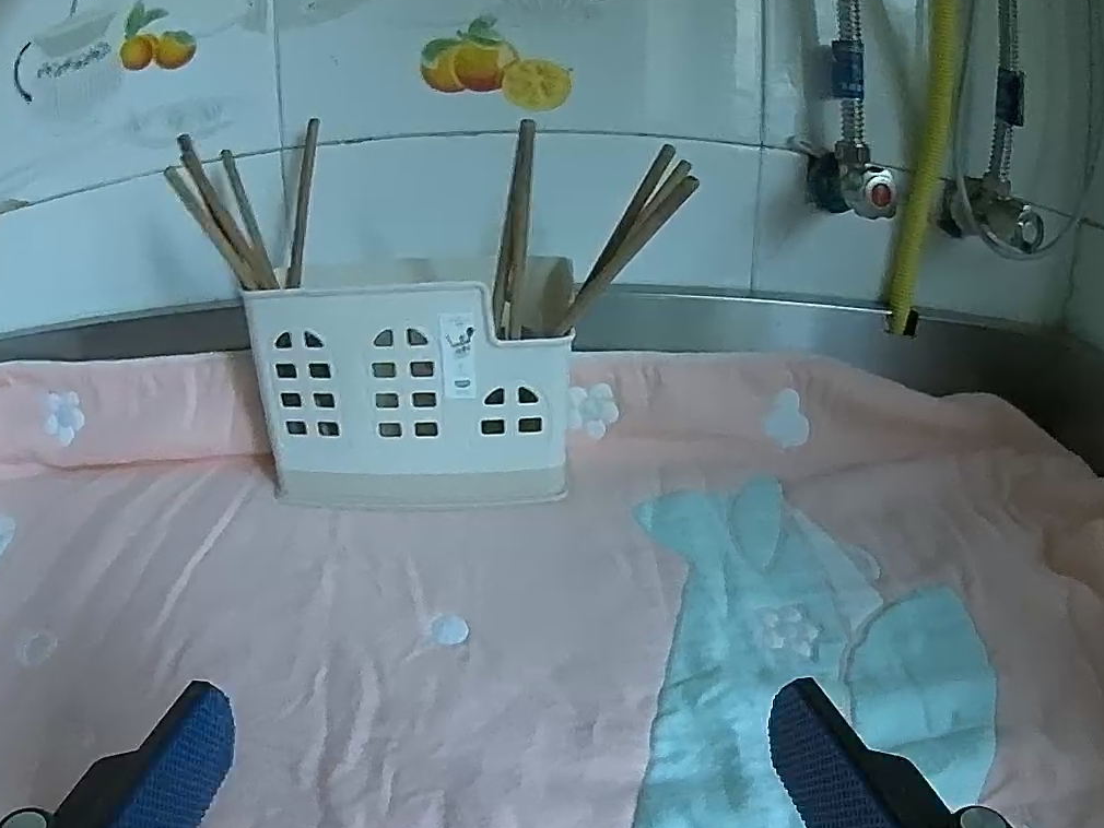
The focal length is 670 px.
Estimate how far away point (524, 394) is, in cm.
39.0
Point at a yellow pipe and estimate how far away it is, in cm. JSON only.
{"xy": [908, 286], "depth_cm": 41.9}
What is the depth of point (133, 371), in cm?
45.2
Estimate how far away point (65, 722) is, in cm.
26.1
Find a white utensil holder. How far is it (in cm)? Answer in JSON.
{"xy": [391, 390], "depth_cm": 38.5}
